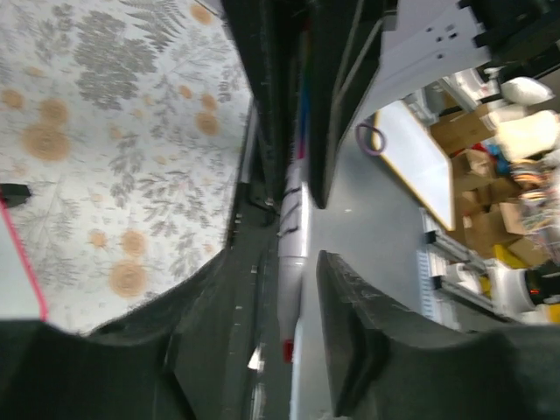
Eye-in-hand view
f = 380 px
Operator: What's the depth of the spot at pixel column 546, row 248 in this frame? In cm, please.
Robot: I'd say 288.9 centimetres.
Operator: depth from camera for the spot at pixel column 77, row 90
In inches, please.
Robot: About 17.8 inches from the camera.
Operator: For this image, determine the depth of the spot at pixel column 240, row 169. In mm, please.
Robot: Looks like 578 millimetres.
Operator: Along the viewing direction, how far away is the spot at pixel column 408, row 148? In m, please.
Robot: Its depth is about 0.953 metres.
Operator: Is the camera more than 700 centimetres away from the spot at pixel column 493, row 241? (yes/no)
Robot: no
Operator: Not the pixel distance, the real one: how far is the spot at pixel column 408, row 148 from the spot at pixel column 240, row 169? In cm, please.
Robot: Straight line: 54.7 centimetres.
